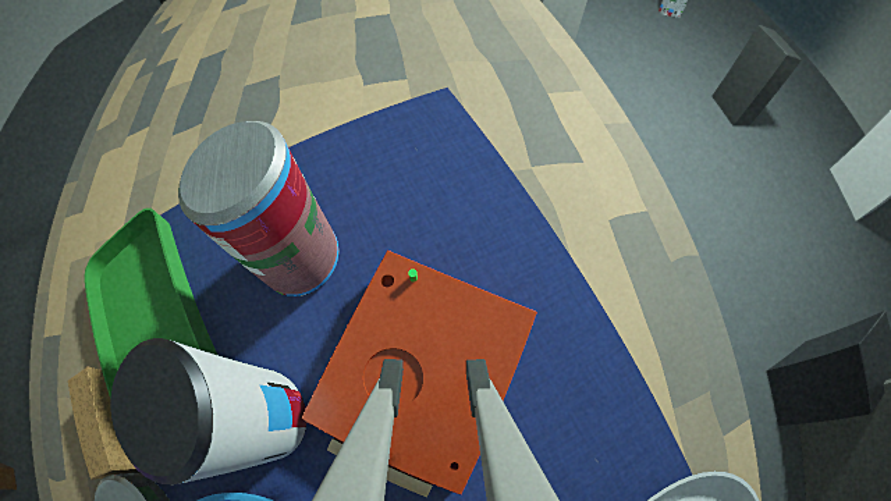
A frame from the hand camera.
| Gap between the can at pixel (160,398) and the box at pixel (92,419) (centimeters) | 11.1 |
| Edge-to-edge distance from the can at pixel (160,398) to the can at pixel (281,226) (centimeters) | 5.7 |
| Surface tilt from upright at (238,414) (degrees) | 0 |
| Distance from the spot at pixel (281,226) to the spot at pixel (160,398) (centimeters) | 10.6 |
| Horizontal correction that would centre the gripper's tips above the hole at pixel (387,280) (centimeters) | 6.6 |
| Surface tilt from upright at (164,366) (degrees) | 90 |
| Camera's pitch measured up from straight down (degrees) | 24 |
